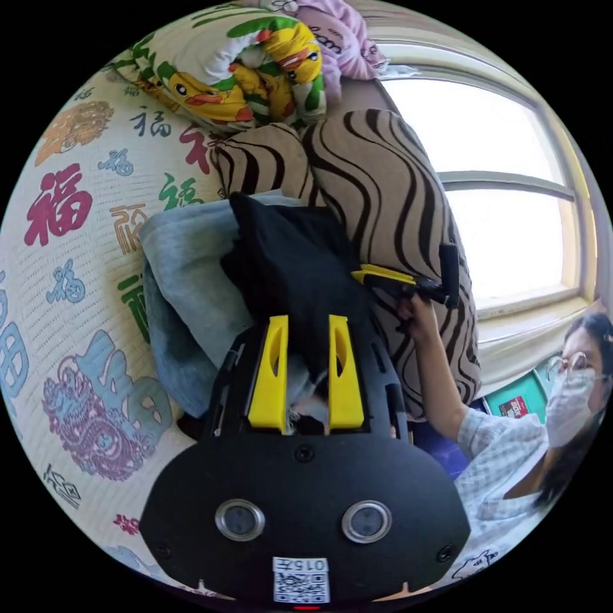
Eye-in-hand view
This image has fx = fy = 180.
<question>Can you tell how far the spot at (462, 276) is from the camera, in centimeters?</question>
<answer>34.6cm or so.</answer>
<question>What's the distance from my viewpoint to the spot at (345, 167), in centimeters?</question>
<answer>Looks like 30.6cm.</answer>
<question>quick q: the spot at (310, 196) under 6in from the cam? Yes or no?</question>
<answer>No</answer>
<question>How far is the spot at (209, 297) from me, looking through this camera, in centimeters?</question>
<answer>16.6cm from the camera.</answer>
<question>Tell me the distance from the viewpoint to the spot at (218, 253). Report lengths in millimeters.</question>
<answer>Depth: 184mm.</answer>
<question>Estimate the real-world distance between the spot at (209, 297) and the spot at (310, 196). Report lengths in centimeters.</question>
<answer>~30.1cm</answer>
